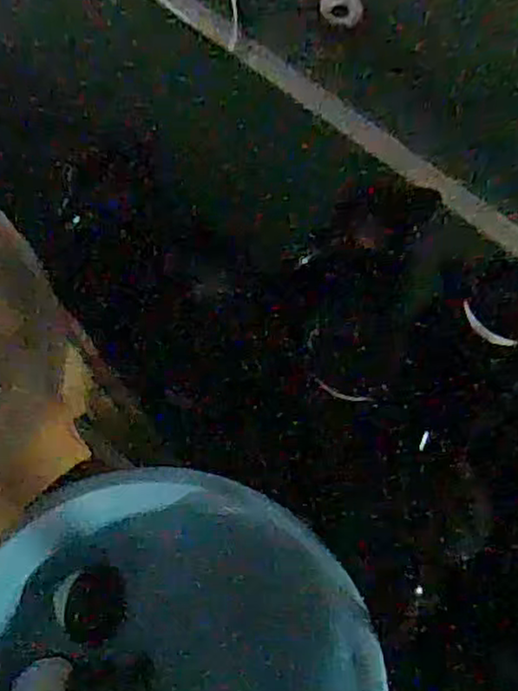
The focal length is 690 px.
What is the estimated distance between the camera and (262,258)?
67.8 centimetres

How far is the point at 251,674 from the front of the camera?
1.905 feet

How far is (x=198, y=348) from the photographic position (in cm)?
68.3

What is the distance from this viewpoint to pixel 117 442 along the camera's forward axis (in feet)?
2.145

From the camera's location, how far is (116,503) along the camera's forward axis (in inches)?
25.14

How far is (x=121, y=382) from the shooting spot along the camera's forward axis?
65.9 centimetres

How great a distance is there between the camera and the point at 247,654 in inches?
23.18

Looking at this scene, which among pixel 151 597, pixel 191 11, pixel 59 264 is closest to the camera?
pixel 151 597

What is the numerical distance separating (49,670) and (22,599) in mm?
69

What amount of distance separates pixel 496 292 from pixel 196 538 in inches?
13.35

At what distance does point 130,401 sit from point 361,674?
324 millimetres

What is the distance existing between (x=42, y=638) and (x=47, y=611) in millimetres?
24

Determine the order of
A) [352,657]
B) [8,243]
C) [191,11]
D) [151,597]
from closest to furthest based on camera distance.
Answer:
[8,243] → [352,657] → [151,597] → [191,11]

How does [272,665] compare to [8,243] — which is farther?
[272,665]

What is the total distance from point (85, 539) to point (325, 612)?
233mm

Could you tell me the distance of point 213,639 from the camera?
1.969 feet

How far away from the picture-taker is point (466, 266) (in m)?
0.623

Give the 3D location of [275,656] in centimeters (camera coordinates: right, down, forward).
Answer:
(1.6, 27.6, 58.3)

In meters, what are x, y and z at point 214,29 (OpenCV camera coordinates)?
(-0.066, -0.429, 1.036)

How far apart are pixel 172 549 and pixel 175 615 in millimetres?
62

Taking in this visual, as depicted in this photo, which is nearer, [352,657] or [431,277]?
[352,657]

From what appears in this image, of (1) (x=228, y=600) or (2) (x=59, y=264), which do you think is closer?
(1) (x=228, y=600)

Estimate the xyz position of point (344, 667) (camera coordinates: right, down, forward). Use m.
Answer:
(0.073, 0.272, 0.558)
